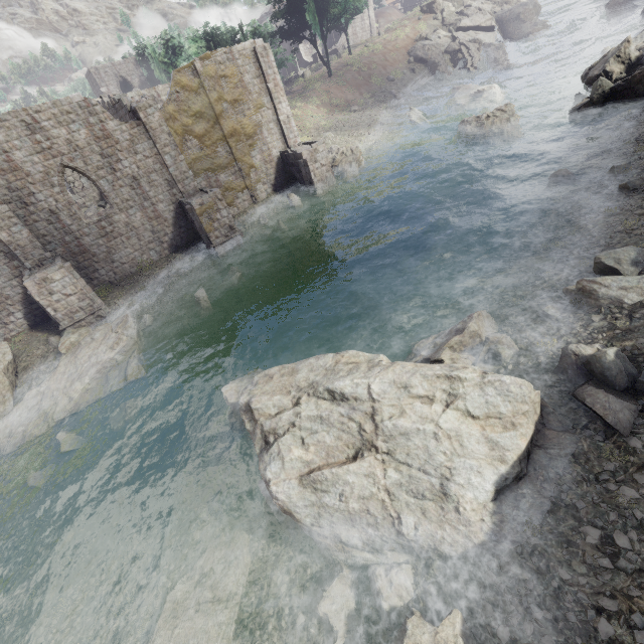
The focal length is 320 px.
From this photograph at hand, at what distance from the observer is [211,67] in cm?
2117

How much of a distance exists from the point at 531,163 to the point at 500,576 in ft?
68.1

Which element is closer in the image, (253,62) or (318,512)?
(318,512)

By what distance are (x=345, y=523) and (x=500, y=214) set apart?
15.9m

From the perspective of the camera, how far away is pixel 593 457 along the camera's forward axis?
6496 millimetres

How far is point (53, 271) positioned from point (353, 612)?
2022cm

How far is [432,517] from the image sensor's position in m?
6.67

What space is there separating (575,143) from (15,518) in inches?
1230

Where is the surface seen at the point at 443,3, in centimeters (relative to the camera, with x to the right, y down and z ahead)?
(1857, -4877, 4931)

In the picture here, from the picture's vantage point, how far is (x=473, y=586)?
19.8 ft

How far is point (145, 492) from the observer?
11.4 meters

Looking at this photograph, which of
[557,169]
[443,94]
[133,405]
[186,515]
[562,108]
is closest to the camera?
[186,515]

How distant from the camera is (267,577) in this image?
8219 mm

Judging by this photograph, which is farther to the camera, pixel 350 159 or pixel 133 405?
pixel 350 159

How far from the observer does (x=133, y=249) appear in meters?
21.8

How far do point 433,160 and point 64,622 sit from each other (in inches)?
1179

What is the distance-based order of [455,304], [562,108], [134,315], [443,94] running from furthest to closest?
1. [443,94]
2. [562,108]
3. [134,315]
4. [455,304]

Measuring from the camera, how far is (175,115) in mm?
20812

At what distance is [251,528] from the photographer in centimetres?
927

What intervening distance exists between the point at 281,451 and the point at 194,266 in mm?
17443

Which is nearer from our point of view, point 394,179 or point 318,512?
point 318,512

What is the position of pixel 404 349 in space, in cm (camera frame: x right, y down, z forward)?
(311, 105, 1221)

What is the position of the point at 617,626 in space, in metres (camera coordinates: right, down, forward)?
(4.38, 4.52, 4.78)
